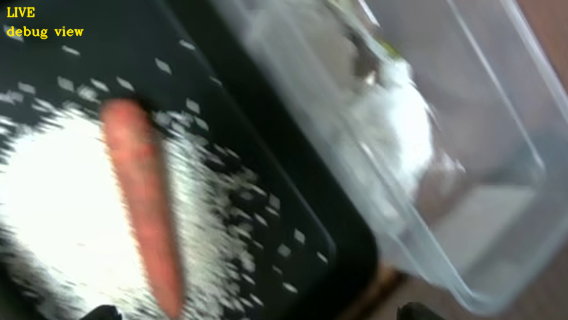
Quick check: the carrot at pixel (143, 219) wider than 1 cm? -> yes
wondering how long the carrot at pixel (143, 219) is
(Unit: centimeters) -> 13
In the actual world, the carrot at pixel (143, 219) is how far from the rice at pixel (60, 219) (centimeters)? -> 5
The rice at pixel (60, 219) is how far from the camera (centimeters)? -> 26
